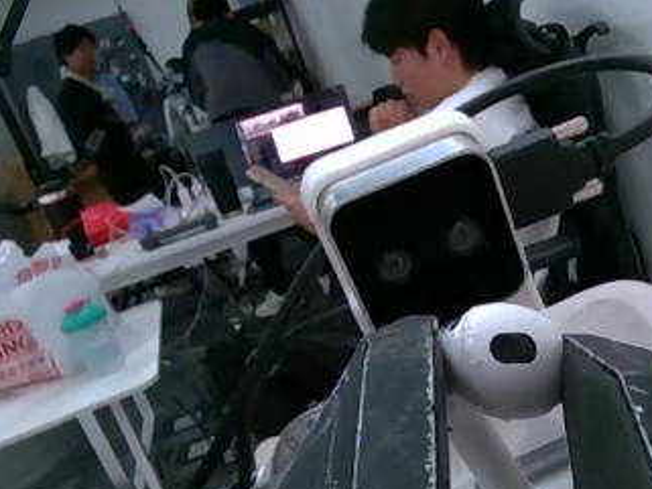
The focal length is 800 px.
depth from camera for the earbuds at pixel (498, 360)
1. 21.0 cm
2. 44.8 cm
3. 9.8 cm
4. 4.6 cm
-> 3
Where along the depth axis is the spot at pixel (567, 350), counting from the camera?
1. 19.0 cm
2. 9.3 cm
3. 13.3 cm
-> 2
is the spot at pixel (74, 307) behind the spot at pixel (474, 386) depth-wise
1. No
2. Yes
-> 2
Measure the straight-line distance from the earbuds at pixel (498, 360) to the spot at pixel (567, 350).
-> 0.9 cm
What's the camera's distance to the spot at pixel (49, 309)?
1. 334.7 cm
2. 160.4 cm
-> 2
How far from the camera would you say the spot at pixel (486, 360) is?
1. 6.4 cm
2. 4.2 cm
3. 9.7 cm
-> 3
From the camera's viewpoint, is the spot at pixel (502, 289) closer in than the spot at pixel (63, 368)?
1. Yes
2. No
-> 1
